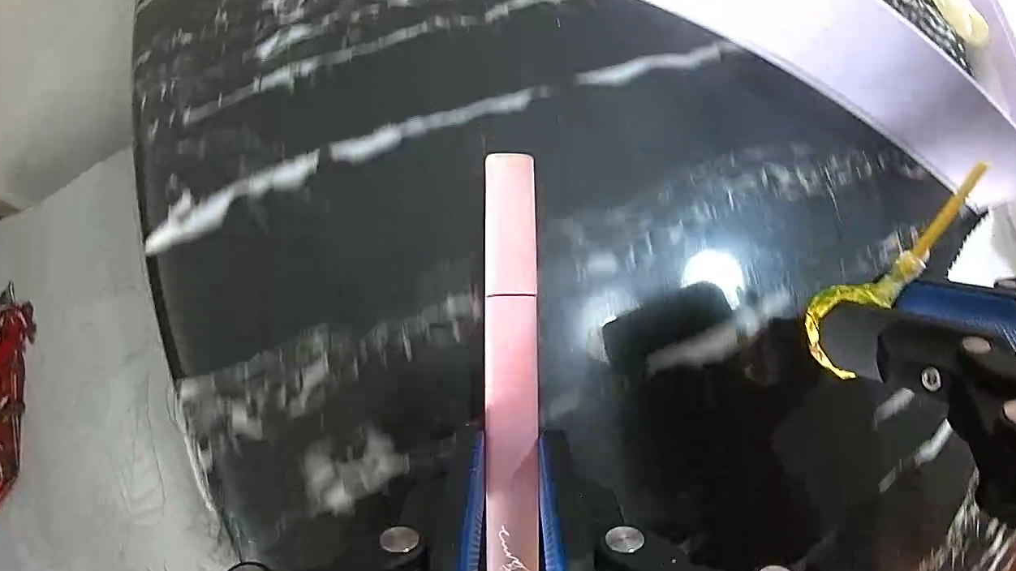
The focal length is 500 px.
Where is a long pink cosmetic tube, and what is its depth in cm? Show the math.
Pixel: (510, 332)
Opposite edges: (484, 399), (539, 399)
Size in pixels = 539 - 484 = 55 px
Actual size ~ 1.3 cm
Distance from the camera = focal length * actual size / size in pixels = 500 * 1.3 / 55 = 11.8 cm
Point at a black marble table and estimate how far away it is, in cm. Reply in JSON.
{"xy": [387, 33], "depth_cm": 15.2}
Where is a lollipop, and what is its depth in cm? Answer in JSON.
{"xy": [835, 295], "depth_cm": 11.4}
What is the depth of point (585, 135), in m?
0.15
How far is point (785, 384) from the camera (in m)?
0.14
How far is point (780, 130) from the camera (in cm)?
16.0
